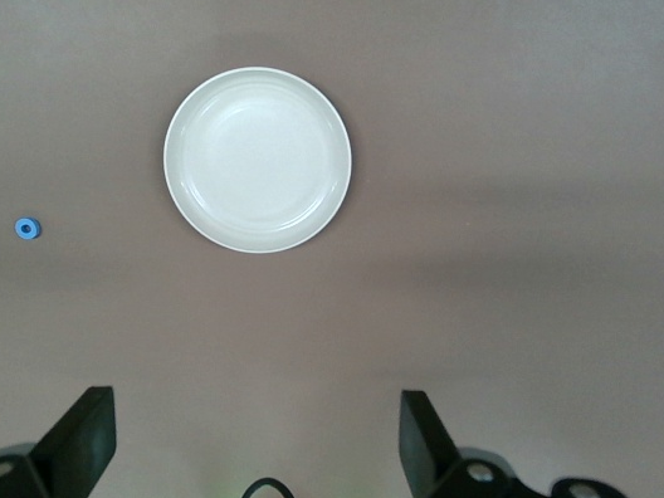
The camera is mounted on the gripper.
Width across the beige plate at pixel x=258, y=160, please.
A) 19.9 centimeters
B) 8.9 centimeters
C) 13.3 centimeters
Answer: A
